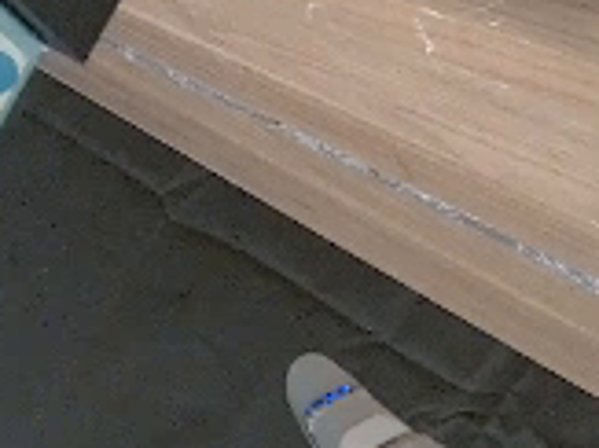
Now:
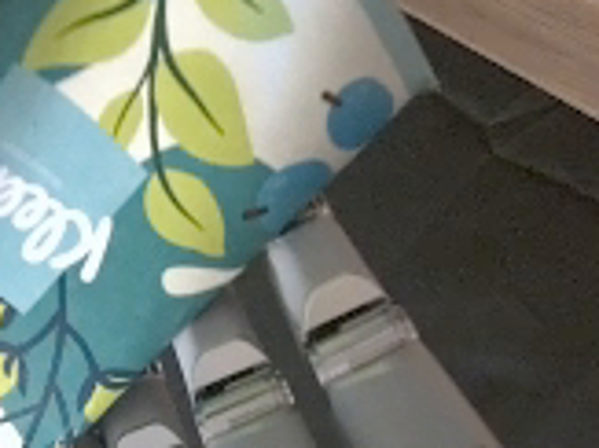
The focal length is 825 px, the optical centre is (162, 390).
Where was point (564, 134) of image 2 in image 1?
[216, 197]
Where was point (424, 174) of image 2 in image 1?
[116, 238]
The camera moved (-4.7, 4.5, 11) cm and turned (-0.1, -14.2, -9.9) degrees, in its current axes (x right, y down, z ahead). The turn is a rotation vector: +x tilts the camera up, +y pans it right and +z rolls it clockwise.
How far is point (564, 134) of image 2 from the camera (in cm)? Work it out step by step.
In image 1: (216, 197)
Lens distortion: small, but non-square pixels can throw off triangulation
Estimated depth ≈ 69.9 cm
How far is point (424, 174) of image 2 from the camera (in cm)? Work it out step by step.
In image 1: (116, 238)
Lens distortion: small, but non-square pixels can throw off triangulation
Estimated depth ≈ 78.2 cm
